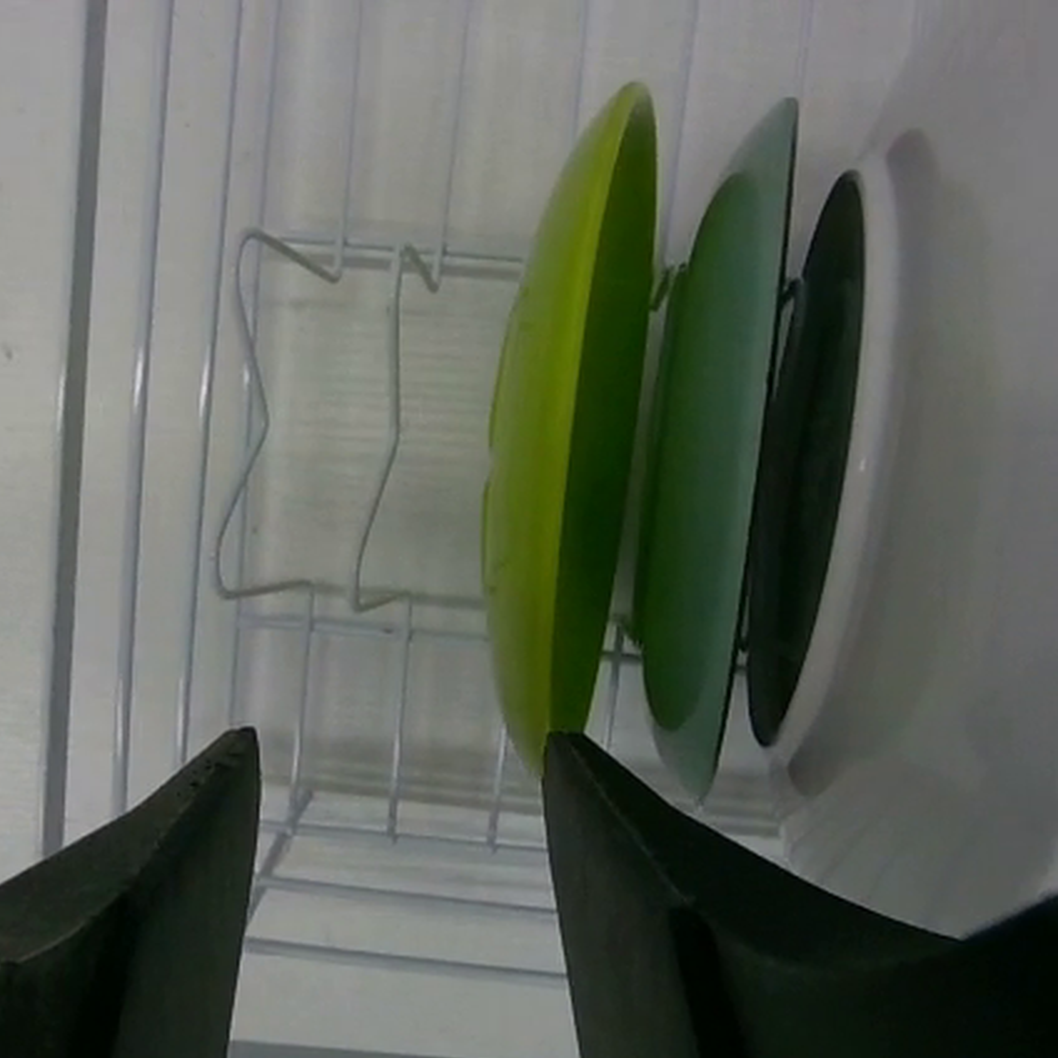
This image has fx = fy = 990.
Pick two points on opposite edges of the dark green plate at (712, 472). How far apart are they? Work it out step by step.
Physical size ≈ 11.8 cm
Edge pixels: (665, 762), (742, 146)
Size in the image = √((742 - 665)² + (762 - 146)²) = 621 px
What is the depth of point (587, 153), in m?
0.165
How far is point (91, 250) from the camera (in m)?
0.289
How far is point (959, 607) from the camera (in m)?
0.128
